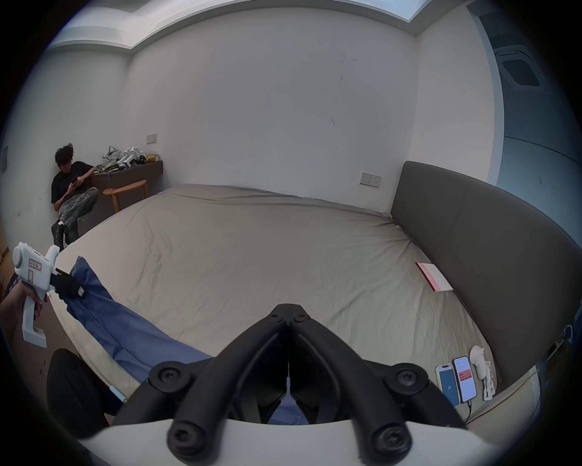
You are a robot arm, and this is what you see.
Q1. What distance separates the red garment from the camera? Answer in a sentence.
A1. There isn't a red garment in this view.

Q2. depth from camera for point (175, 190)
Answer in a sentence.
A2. That's 123.7 centimeters.

